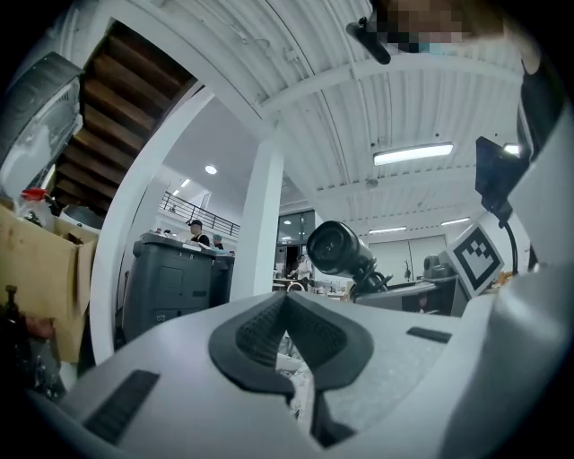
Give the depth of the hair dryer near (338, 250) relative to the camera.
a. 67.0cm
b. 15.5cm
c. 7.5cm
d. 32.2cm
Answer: b. 15.5cm
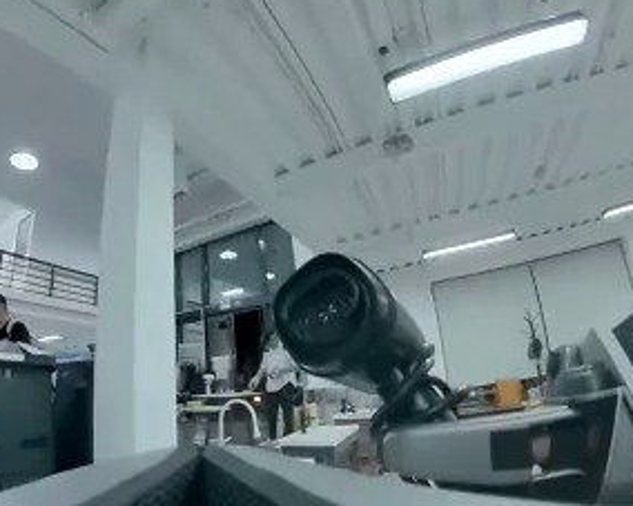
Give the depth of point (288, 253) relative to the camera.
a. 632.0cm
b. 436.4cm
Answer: a. 632.0cm
